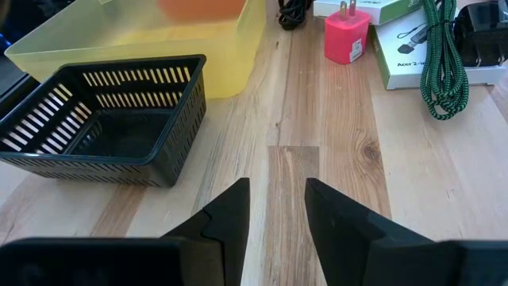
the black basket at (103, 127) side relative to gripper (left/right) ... left
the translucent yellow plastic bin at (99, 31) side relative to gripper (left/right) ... left
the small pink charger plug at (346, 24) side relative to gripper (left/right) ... right
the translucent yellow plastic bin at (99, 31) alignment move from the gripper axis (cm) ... left: 23.8, then up: 8.5
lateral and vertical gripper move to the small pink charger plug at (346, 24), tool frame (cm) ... right: 7.3, then up: 8.0
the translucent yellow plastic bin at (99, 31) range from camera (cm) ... 37.0
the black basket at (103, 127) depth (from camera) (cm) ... 25.7
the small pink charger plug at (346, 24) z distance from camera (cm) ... 23.5
